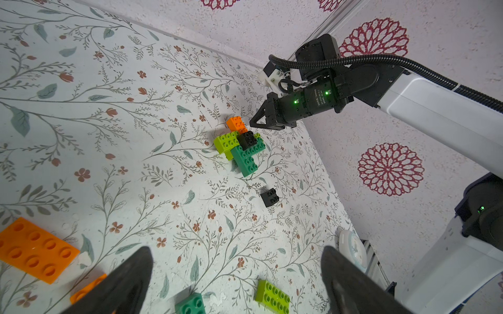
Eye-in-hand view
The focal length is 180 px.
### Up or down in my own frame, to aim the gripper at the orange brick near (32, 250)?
In the gripper's own frame, the vertical direction toward the orange brick near (32, 250) is down.

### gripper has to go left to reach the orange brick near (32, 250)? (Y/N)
Y.

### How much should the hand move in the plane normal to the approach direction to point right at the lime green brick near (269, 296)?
It's 5.4 centimeters right and 25.5 centimeters down in the gripper's frame.

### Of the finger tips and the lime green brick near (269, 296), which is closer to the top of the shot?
The finger tips are closer to the top edge than the lime green brick near (269, 296).

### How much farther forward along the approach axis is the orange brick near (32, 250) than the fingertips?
The orange brick near (32, 250): 5.3 centimeters.

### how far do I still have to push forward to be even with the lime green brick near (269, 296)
About 10.7 centimeters along the axis.

